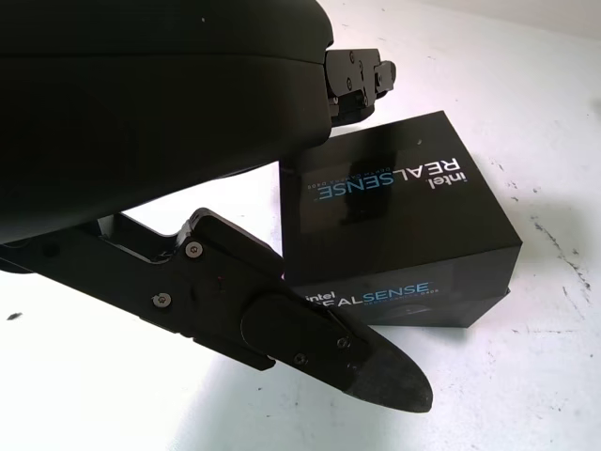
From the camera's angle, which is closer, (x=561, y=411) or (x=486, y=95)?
(x=561, y=411)

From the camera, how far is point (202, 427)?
0.542 feet

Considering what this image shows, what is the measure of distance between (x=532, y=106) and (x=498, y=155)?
0.434ft

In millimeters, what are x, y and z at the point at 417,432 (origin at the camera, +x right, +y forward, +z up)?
(56, 173, -100)

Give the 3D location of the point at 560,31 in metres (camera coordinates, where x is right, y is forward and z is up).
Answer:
(0.427, 0.599, 0.312)

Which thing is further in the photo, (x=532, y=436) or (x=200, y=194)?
(x=200, y=194)

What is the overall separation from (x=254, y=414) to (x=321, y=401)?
0.107 feet

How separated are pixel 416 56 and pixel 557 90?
0.184 m

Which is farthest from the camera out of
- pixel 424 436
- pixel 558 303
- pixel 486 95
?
pixel 486 95

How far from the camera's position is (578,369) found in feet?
0.689

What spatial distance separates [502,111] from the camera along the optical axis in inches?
15.75

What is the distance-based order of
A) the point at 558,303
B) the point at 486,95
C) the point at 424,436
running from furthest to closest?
the point at 486,95
the point at 558,303
the point at 424,436

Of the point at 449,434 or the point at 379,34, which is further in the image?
the point at 379,34

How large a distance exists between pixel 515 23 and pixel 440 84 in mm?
319

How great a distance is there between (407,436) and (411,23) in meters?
0.535

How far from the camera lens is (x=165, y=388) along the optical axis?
6.78 inches

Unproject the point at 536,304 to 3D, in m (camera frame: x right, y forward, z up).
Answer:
(0.154, 0.238, -0.054)

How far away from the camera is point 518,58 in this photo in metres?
0.503

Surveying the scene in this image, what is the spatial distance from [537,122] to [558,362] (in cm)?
28.8

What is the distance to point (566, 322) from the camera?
9.15 inches

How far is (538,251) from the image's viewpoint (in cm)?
27.2

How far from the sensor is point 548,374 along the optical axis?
205 mm

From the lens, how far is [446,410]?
182 mm
